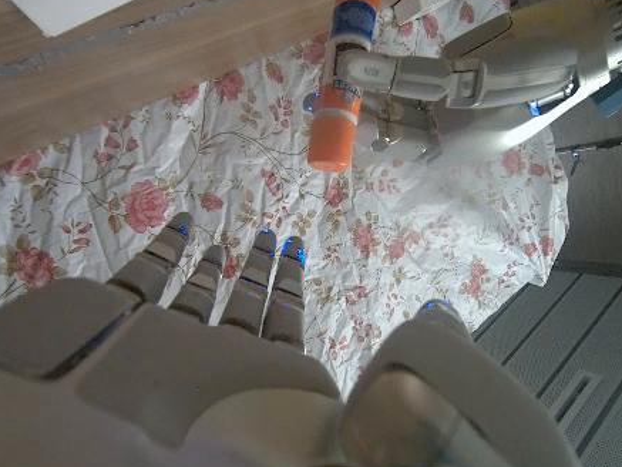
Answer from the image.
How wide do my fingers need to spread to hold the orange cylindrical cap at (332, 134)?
approx. 25mm
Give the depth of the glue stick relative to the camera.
approx. 189mm
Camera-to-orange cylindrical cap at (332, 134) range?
approx. 191mm
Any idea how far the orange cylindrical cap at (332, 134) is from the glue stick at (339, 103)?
approx. 17mm
